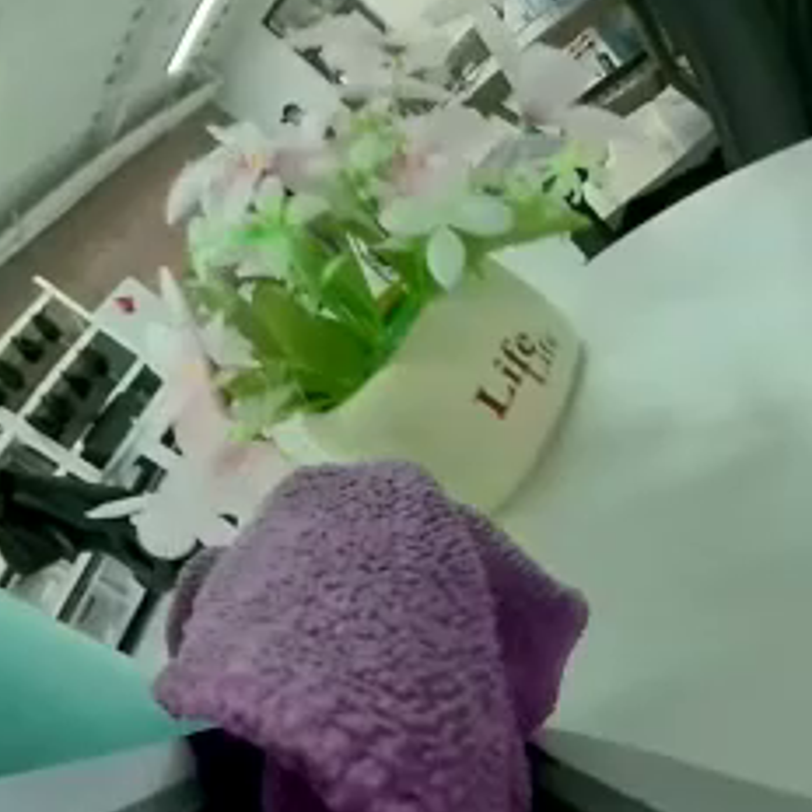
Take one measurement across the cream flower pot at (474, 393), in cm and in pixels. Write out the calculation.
True size ~ 6.9 cm
Opposite edges: (400, 354), (513, 493)
Apparent size = sqrt((513 - 400)**2 + (493 - 354)**2) = 179 px
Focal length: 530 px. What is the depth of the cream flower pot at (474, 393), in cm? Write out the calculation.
Distance = focal length * true size / apparent size = 530 * 6.9 / 179 = 20.4 cm
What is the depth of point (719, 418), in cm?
15.4
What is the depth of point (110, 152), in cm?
386.9
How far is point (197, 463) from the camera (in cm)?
18.8
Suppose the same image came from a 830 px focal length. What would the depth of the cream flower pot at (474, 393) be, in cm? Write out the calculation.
Distance = focal length * true size / apparent size = 830 * 6.9 / 179 = 32.0 cm
